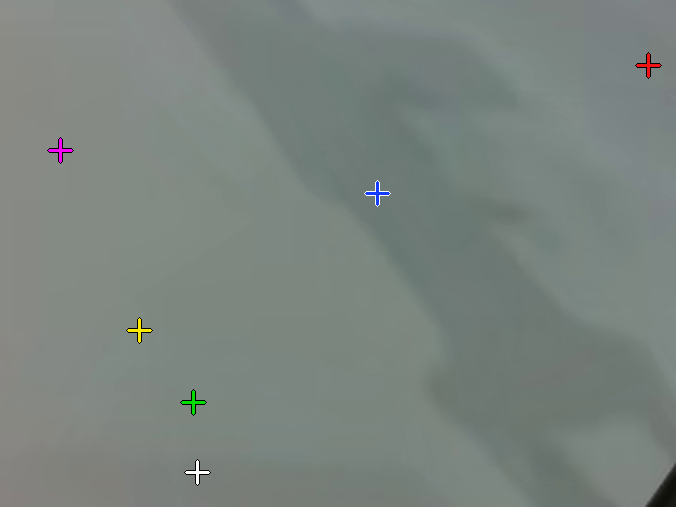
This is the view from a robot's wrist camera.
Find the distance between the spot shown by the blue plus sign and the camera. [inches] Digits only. 12.4
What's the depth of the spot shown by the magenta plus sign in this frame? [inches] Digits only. 10.4
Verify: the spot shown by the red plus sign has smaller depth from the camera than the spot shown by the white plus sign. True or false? False.
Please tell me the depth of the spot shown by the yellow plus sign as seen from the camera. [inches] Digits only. 9.2
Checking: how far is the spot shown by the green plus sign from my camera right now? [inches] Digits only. 9.0
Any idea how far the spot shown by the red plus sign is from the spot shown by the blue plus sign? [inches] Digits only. 8.1
